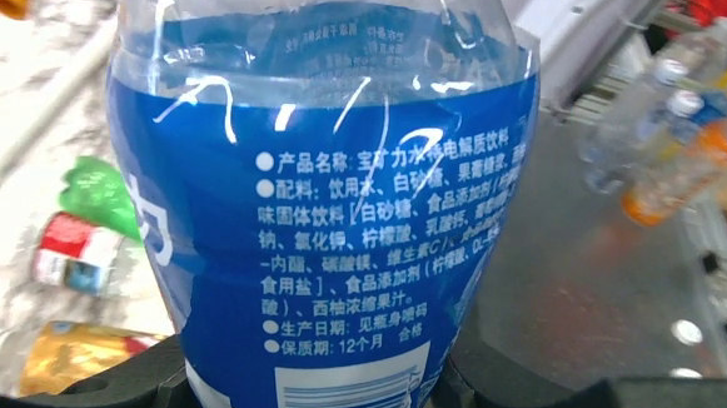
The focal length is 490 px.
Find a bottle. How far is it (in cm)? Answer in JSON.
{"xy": [323, 89], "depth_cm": 5.5}
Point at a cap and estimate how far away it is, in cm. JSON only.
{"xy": [685, 102], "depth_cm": 63.9}
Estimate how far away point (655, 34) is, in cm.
113.5
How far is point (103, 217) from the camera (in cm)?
47.2
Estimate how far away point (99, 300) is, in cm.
46.9
